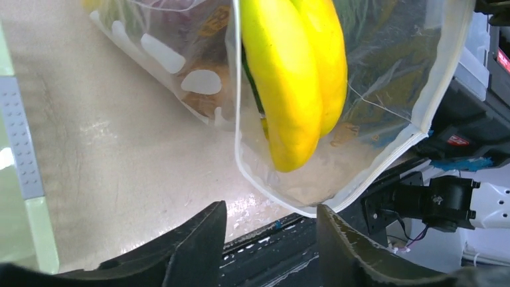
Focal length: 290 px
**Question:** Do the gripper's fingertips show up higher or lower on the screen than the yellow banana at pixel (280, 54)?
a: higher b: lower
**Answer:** b

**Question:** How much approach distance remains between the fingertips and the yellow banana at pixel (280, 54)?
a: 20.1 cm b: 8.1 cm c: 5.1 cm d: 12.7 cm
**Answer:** c

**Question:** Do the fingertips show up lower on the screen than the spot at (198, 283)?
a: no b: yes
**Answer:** a

